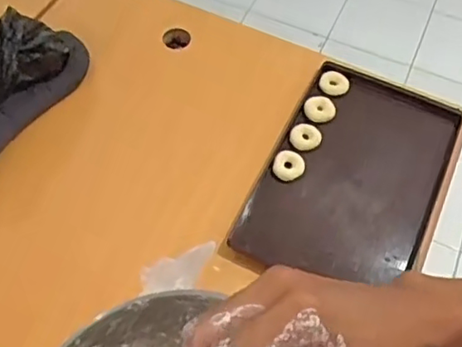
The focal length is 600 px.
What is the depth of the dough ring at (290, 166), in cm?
88.6
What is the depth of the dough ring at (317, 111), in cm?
93.9
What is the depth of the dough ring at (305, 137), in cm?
91.6
